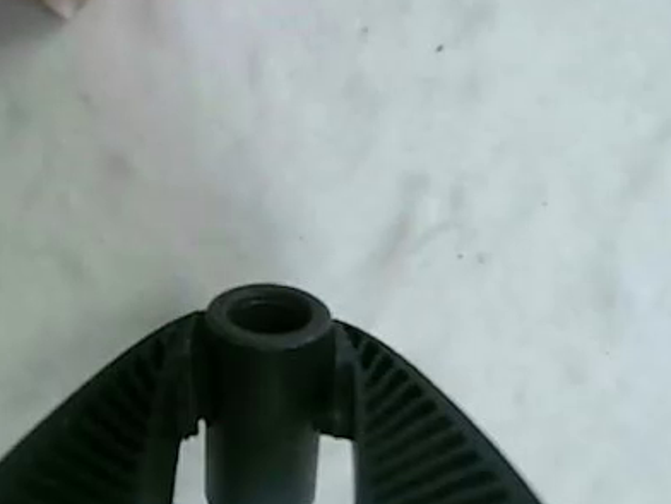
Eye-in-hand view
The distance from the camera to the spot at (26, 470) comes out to 96 mm.
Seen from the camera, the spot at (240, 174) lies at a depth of 150 mm.
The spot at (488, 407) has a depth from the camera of 159 mm.
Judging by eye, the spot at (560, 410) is 162 mm from the camera.
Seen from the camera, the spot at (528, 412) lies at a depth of 161 mm.
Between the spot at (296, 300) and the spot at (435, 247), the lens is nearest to the spot at (296, 300).
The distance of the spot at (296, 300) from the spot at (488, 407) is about 53 mm.
